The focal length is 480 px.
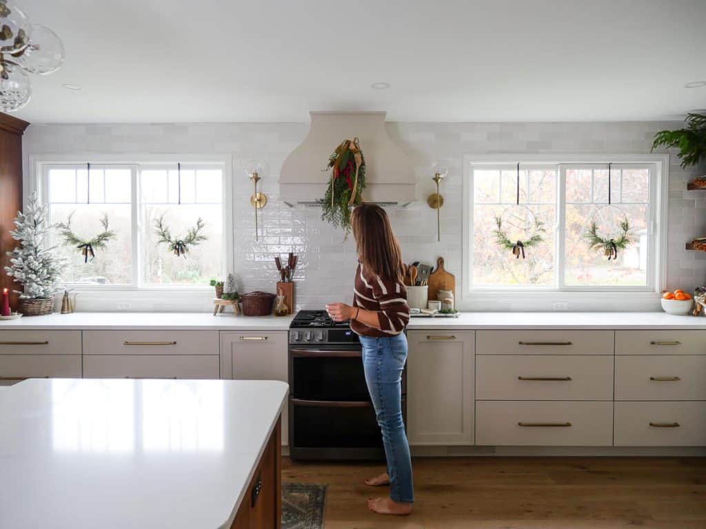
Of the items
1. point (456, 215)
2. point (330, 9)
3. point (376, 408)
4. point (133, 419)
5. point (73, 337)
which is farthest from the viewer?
point (456, 215)

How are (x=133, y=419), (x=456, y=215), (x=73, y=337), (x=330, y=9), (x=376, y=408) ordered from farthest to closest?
(x=456, y=215)
(x=73, y=337)
(x=376, y=408)
(x=330, y=9)
(x=133, y=419)

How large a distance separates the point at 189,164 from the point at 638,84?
3244 mm

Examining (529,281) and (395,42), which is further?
(529,281)

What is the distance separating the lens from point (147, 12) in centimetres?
197

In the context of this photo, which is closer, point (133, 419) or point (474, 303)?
point (133, 419)

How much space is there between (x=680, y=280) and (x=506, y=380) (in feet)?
5.88

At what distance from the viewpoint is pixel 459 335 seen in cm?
323

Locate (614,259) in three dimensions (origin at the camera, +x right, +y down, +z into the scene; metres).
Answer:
(2.14, -0.04, 3.89)

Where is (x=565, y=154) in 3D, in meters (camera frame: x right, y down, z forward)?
(1.69, -0.87, 3.77)

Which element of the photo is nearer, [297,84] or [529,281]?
[297,84]

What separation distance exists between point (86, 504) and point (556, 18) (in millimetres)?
2329

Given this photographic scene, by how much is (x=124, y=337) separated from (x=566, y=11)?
3.13 metres

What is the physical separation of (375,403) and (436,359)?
81cm

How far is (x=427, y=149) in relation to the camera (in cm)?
378

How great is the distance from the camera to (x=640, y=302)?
380 centimetres

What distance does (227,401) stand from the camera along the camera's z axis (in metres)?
1.59

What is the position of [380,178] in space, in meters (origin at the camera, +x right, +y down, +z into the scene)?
(0.19, -0.59, 3.29)

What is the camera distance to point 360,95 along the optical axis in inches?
121

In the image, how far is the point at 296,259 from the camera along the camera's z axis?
3773mm

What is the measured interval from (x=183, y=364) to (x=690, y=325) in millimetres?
3425

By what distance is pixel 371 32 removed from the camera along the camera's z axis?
214 centimetres

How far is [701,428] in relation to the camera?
3.23 m
